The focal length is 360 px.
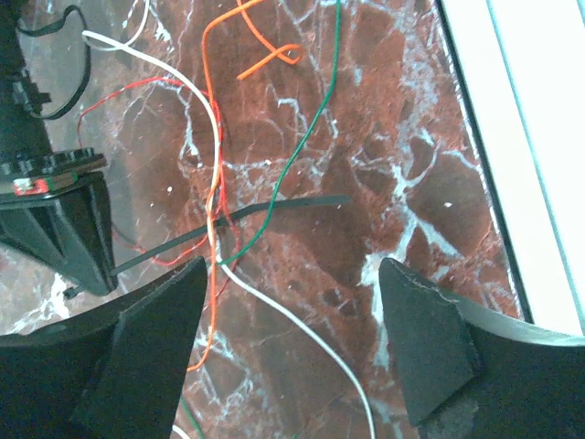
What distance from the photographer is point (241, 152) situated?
0.234 m

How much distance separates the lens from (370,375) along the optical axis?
0.656ft

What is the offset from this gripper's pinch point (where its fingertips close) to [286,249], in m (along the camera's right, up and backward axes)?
(0.002, 0.000, -0.072)

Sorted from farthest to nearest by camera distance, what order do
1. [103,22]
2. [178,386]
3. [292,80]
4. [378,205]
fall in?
[103,22] > [292,80] > [378,205] > [178,386]

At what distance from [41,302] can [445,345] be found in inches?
17.41

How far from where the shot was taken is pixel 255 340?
24.0 cm

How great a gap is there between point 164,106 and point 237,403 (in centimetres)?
22.4

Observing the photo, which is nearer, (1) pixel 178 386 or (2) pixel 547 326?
(1) pixel 178 386

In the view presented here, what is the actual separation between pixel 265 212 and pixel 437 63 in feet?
0.412

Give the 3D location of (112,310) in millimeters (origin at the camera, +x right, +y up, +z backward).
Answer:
(-46, -23, -90)

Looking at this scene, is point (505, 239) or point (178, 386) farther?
point (505, 239)

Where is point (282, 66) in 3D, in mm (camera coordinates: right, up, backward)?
(-6, 92, -213)

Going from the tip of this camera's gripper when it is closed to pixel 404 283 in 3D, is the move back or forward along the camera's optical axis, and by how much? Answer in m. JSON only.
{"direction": "back", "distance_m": 0.034}

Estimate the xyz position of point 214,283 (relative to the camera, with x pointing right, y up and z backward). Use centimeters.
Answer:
(-5.6, -4.4, -25.4)

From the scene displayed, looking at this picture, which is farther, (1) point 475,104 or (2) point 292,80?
(2) point 292,80

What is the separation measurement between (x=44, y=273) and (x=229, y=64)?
0.315 metres

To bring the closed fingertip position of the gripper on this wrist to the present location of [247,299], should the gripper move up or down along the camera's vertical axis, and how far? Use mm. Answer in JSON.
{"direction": "down", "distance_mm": 35}

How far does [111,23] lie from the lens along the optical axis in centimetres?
29.2

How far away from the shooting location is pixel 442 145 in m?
0.172

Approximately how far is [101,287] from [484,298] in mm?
240

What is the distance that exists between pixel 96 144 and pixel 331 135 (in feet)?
0.750

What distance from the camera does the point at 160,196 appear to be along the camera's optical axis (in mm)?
277

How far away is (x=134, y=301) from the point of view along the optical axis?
9.7 centimetres

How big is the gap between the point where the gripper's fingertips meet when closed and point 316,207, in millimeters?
68

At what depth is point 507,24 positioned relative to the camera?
15.3cm

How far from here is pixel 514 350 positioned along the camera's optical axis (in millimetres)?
59

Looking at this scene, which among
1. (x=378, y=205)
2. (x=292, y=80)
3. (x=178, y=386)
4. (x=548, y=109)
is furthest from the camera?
(x=292, y=80)
